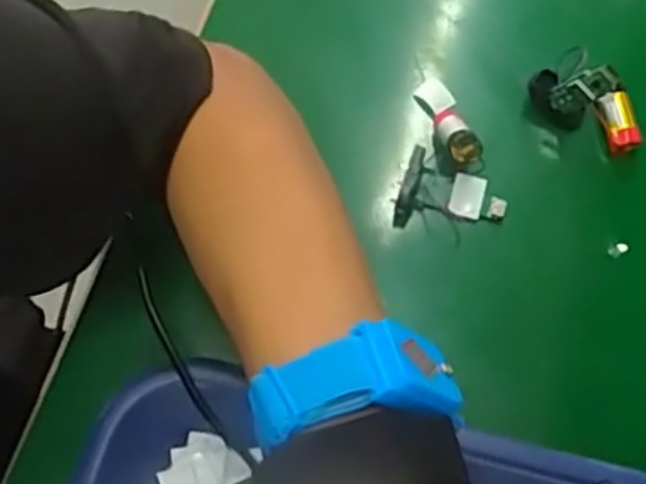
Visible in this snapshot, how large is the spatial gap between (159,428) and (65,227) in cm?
9.6

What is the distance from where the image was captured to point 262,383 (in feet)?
0.817

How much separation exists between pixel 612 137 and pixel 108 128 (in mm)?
241

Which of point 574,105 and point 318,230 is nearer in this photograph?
point 318,230

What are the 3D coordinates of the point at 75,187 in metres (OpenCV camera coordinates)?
(-0.085, -0.019, 0.300)

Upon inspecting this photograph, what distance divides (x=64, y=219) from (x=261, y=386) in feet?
0.359

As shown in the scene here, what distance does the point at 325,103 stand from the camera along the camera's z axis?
46.4 cm

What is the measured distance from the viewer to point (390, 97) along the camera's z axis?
0.455 m

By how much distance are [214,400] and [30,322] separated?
0.197 metres

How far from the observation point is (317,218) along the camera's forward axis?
31.8 cm

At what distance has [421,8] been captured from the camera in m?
0.456

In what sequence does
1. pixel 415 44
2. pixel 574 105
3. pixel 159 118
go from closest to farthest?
1. pixel 159 118
2. pixel 574 105
3. pixel 415 44

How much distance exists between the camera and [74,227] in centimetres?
31.8

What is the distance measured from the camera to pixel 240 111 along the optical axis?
0.321m

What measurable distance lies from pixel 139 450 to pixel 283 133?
140 millimetres

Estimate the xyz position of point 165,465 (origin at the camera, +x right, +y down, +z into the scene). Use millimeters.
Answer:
(-63, 91, 357)

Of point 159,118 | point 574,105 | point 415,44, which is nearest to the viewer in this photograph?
point 159,118

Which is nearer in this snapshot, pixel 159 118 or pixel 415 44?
pixel 159 118

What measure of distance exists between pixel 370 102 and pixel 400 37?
4.1cm

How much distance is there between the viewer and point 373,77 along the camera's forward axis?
46.1 cm

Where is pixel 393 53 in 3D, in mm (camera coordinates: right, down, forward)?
(40, -106, 459)

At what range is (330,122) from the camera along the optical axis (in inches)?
18.13
